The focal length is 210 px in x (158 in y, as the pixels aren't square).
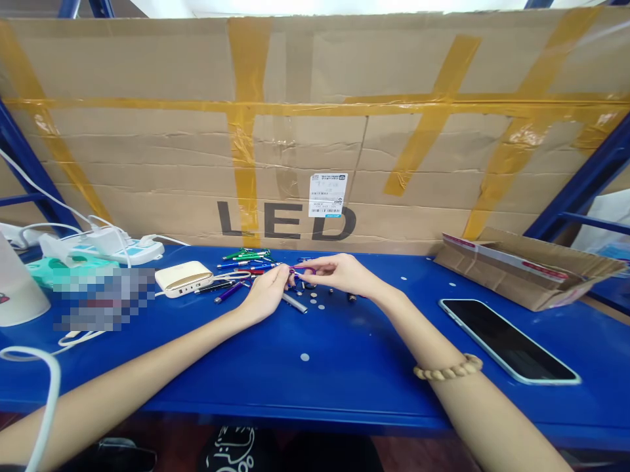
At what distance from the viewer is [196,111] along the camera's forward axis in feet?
1.134

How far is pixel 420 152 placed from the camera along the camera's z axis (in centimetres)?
42.2

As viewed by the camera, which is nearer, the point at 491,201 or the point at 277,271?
the point at 277,271

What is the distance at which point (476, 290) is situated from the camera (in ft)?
1.473

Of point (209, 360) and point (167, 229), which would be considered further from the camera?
point (167, 229)

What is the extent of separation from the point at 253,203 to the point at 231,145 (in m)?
0.157

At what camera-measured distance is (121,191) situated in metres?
0.421

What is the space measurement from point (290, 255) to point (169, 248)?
32.3cm

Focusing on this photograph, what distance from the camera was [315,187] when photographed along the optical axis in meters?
0.451

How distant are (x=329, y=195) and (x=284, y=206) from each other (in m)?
0.104

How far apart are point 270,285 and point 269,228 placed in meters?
0.256

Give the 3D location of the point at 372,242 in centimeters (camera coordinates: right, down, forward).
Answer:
(13.9, 2.0, 54.4)

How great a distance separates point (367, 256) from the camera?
1.830 feet

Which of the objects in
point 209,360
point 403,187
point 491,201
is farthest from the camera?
point 491,201

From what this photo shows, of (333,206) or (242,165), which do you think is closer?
(242,165)

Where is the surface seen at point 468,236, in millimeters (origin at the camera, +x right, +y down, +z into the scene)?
(367, 0, 564)

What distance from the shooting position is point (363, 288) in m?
0.277

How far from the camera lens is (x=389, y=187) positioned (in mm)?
459

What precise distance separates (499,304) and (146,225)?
0.792 metres

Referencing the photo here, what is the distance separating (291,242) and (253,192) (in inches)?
7.48

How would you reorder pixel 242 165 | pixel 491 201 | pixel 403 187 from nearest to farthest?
1. pixel 242 165
2. pixel 403 187
3. pixel 491 201

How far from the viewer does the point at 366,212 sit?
0.496 meters

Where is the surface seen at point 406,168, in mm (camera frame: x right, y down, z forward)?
(176, -176, 439)
